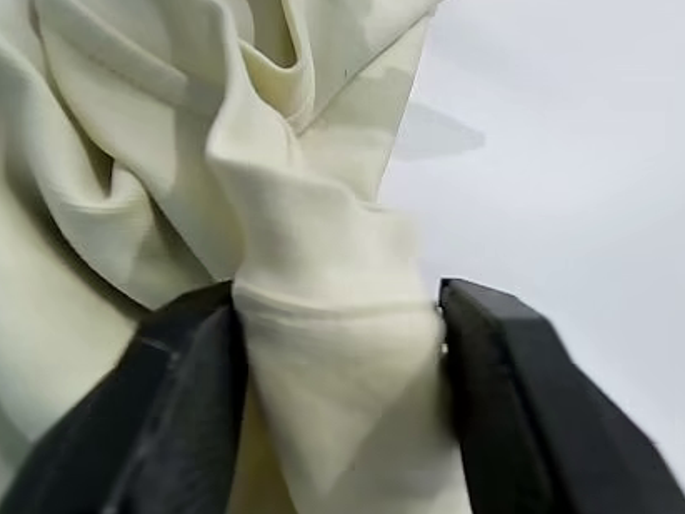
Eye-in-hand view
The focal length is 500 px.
<question>Say the depth of the spot at pixel 102,241.
(a) 10.1 centimeters
(b) 6.6 centimeters</question>
<answer>a</answer>
<question>Say the depth of the cloth at 330,332.
(a) 8.1 centimeters
(b) 13.2 centimeters
(c) 21.4 centimeters
(d) 5.0 centimeters</question>
<answer>a</answer>
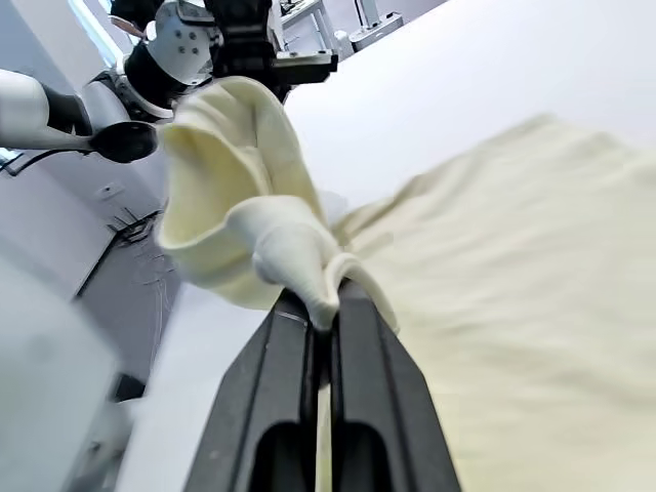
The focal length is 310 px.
<question>Say the depth of the fabric at 247,205.
(a) 19.9 centimeters
(b) 9.5 centimeters
(c) 4.6 centimeters
(d) 41.4 centimeters</question>
<answer>b</answer>
<question>Say the depth of the spot at pixel 543,154.
(a) 26.3 centimeters
(b) 17.4 centimeters
(c) 39.9 centimeters</question>
<answer>a</answer>
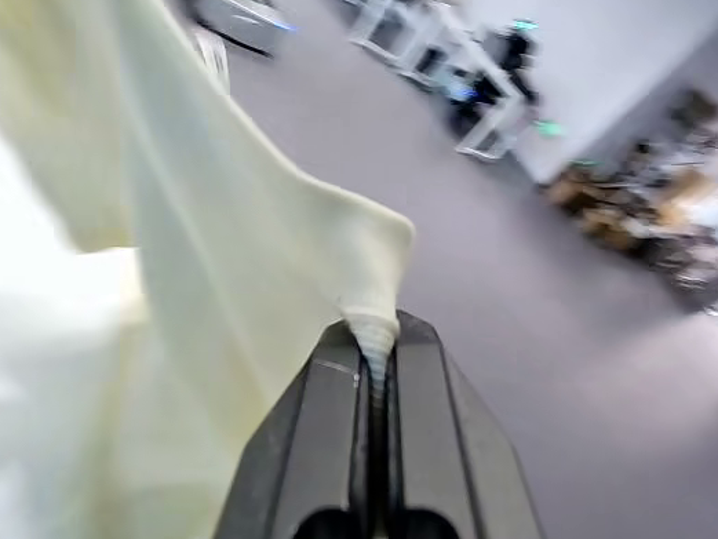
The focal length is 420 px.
<question>Say the depth of the spot at pixel 13,397.
(a) 14.4 centimeters
(b) 23.7 centimeters</question>
<answer>b</answer>
<question>Say the depth of the spot at pixel 444,365.
(a) 6.8 centimeters
(b) 0.8 centimeters
(c) 1.7 centimeters
(d) 3.4 centimeters</question>
<answer>a</answer>
